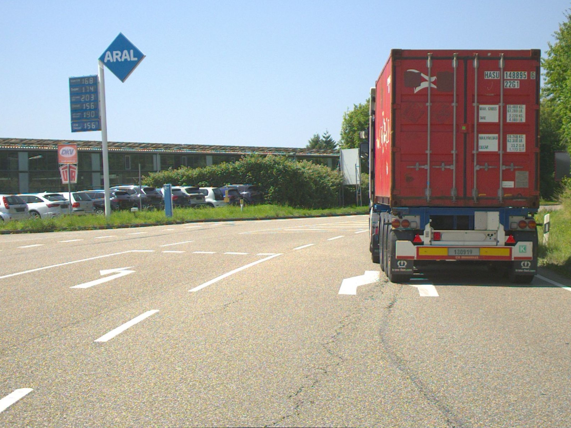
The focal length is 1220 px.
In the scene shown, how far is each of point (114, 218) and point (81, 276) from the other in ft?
93.2

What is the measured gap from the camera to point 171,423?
8058mm

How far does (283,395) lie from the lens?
9274mm

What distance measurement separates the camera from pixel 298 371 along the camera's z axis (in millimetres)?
10594

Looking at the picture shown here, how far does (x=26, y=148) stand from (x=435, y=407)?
219 ft

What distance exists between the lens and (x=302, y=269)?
2394cm

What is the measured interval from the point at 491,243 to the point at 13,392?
46.4ft

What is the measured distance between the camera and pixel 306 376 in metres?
10.3

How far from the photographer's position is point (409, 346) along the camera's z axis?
41.2 ft

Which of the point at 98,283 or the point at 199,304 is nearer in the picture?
the point at 199,304

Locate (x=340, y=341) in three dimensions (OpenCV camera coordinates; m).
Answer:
(0.57, 1.32, 12.80)

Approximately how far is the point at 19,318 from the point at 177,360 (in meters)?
3.92

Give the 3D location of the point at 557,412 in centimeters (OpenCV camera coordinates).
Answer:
(193, 140, 872)

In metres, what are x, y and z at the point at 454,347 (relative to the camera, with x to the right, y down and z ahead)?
(1.70, 1.34, 12.39)

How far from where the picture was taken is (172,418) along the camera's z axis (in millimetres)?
8211

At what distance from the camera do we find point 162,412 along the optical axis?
8412 millimetres

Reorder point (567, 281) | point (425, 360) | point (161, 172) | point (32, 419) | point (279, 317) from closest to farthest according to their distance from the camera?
1. point (32, 419)
2. point (425, 360)
3. point (279, 317)
4. point (567, 281)
5. point (161, 172)

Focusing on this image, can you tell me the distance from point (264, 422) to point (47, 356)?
3.64 m

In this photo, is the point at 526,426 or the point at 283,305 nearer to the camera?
the point at 526,426

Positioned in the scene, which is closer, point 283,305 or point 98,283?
point 283,305

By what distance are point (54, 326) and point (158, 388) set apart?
4404mm

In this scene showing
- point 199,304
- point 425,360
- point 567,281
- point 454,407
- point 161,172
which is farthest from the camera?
point 161,172

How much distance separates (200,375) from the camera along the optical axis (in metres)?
10.3
